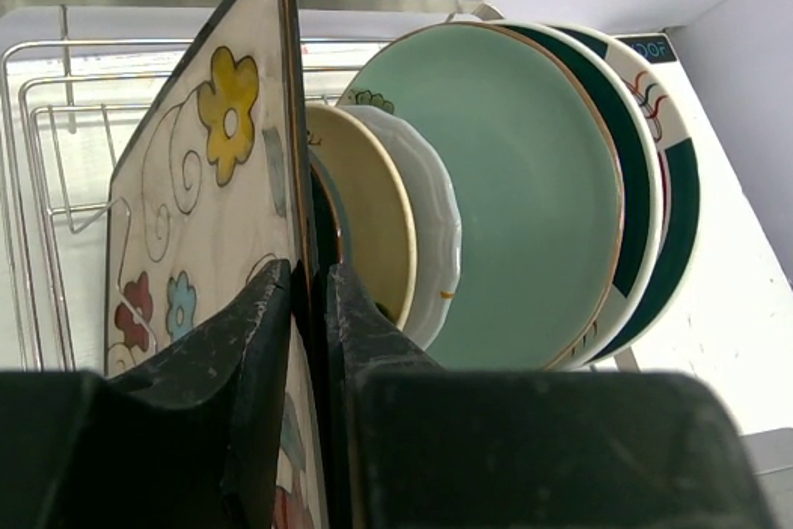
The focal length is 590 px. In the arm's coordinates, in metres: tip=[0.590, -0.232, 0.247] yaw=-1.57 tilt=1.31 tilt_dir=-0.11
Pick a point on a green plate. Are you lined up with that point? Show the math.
Green plate: at (517, 134)
Spot straight below the gripper: (309, 275)
Gap right in the image ≈ 0.131 m
Gap up in the image ≈ 0.105 m
Image right, in the arm's axes = (cos(yaw), sin(yaw)) = (cos(-1.57), sin(-1.57)) = (0.001, -1.000)
Image up, in the arm's axes = (-sin(yaw), cos(yaw)) = (1.000, 0.001)
Move = gap right × image right + gap up × image up = 0.131 × (0.001, -1.000) + 0.105 × (1.000, 0.001) = (0.105, -0.131) m
Goal = tip + move = (0.590, -0.232) + (0.105, -0.131) = (0.695, -0.363) m
Distance to move = √(0.105² + (-0.131)²) = 0.168 m
Lined up (within 0.02 m)? 0.168 ≥ 0.02, so no
